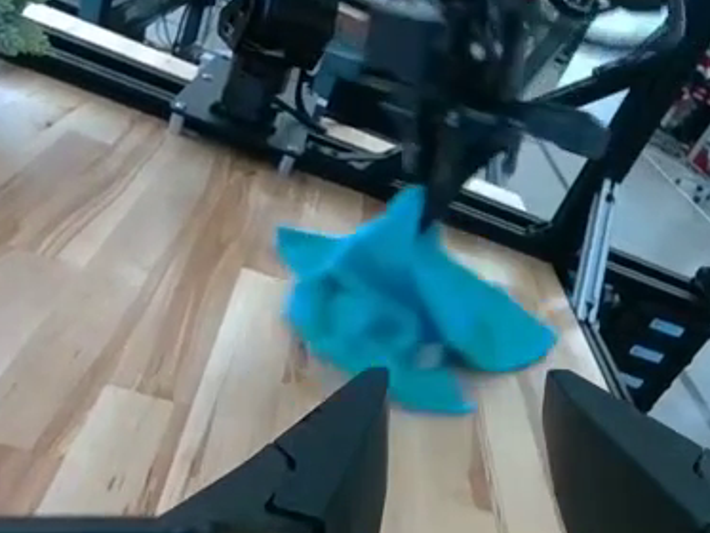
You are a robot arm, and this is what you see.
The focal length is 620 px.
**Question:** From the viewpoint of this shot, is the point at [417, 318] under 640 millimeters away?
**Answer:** Yes

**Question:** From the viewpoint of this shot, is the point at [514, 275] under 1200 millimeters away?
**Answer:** Yes

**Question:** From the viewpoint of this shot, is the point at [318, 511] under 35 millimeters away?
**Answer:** No

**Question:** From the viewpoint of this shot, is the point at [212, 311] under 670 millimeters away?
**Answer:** Yes

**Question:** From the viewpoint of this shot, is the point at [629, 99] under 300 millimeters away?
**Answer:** No

